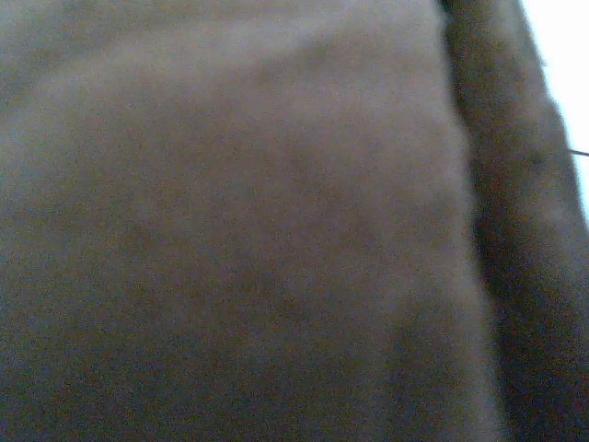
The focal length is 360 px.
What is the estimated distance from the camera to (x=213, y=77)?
243mm

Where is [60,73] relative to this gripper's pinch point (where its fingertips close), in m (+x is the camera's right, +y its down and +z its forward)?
(-0.150, -0.130, 0.134)

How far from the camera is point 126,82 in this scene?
0.231 m

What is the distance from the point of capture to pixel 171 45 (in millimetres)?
253

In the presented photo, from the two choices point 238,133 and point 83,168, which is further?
point 238,133

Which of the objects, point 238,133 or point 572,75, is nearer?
point 238,133

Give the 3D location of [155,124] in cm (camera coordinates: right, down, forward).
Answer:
(-8.3, -6.0, 21.7)

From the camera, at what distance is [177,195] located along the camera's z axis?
7.76 inches

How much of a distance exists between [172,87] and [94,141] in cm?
6.1

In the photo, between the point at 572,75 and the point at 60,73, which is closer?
the point at 60,73

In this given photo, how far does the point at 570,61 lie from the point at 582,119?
0.071 m

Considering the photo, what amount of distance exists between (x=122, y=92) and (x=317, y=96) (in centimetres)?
12.6

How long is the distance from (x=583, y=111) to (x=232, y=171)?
0.271 m

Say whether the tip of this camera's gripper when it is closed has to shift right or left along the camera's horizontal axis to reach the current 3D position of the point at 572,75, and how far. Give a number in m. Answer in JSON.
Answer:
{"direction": "right", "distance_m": 0.227}

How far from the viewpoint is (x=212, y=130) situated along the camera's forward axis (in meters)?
0.221

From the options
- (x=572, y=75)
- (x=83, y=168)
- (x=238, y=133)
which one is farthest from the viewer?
(x=572, y=75)

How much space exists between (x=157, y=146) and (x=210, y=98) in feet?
0.164

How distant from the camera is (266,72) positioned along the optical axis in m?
0.254

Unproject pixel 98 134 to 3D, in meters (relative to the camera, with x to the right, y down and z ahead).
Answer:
(-0.113, -0.052, 0.209)

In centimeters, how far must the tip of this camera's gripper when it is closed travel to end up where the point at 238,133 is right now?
16.2

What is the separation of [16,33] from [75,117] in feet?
0.284

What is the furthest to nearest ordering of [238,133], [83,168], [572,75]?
1. [572,75]
2. [238,133]
3. [83,168]

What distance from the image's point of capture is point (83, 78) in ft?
0.744

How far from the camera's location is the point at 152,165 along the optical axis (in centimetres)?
20.4

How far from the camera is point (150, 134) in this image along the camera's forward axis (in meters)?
0.213

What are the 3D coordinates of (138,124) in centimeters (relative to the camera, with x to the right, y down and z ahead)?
(-9.3, -5.9, 21.5)
